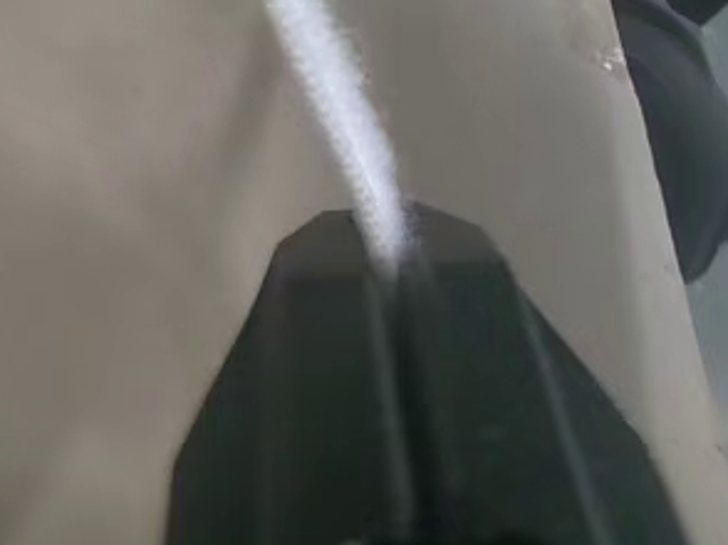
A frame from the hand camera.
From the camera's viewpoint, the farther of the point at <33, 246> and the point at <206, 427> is the point at <33, 246>.
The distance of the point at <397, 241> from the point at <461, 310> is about 14 mm.
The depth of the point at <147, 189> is 122 mm.
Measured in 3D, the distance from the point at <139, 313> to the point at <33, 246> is 14 mm.
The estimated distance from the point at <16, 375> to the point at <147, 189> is 32 mm.
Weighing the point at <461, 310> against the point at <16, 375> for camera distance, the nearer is the point at <461, 310>.
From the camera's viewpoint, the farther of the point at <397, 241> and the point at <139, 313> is the point at <139, 313>.
